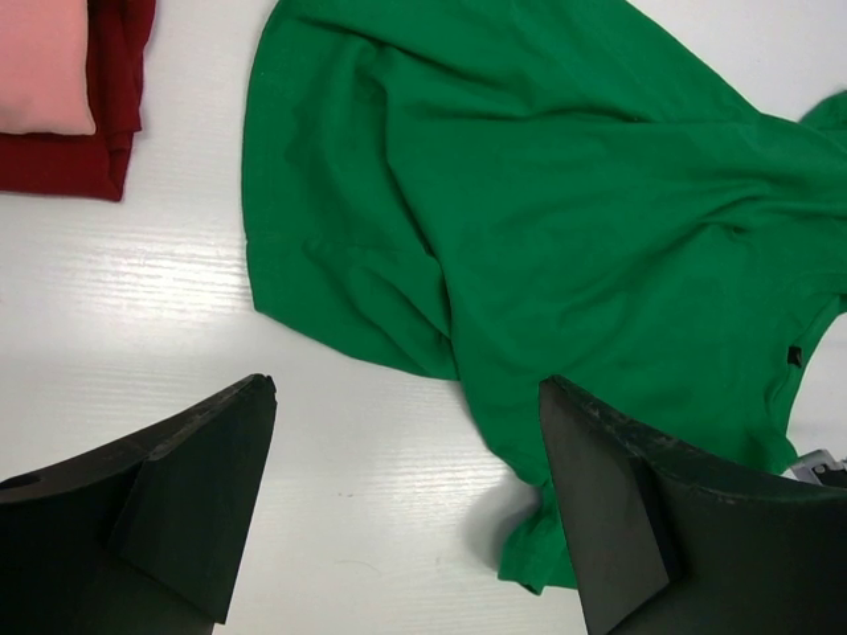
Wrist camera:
Input: State which side of the image the salmon-pink cloth t-shirt near column 43, row 32 should be moved toward to align with the gripper.
A: left
B: right
Output: B
Input: For horizontal centring in the photo, must the dark red cloth t-shirt near column 40, row 164 travel left or right?
A: right
B: left
Output: A
Input: Getting the dark red cloth t-shirt near column 40, row 164 to the green t-shirt near column 504, row 195 means moving it which way on screen, right or left?
A: left
B: right
Output: B
Input: To end up at the green t-shirt near column 504, row 195, does the salmon-pink cloth t-shirt near column 43, row 32 have to move farther from the camera or closer to it?
A: farther
B: closer
Output: A
Input: With respect to the picture, does the salmon-pink cloth t-shirt near column 43, row 32 head down or up to reach the dark red cloth t-shirt near column 40, row 164?
A: down
B: up
Output: A
Input: relative to the salmon-pink cloth t-shirt near column 43, row 32, is the green t-shirt near column 504, row 195 down or up in the photo
A: up
B: down
Output: B
